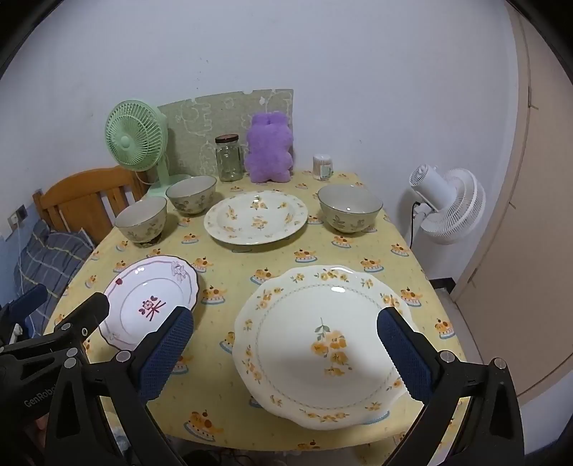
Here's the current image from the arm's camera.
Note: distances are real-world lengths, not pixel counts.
Operator: How far is the spot at pixel <354, 324> away from the spot at pixel <219, 316>?
Robot: 17.7 centimeters or so.
Operator: I'm trying to tell which is farther from the camera, the spot at pixel <124, 241> or the spot at pixel <387, 81>.
Robot: Farther: the spot at pixel <387, 81>
Operator: Let me know whether the spot at pixel <252, 384> is farther from the camera than 10 centimeters.
Robot: yes
Operator: I want to know how far the spot at pixel <354, 324> is from the camera.
Robot: The depth is 25.7 centimeters.
Operator: Can you tell how far the spot at pixel <219, 316> is from the camera?
Robot: Approximately 27.8 centimeters.
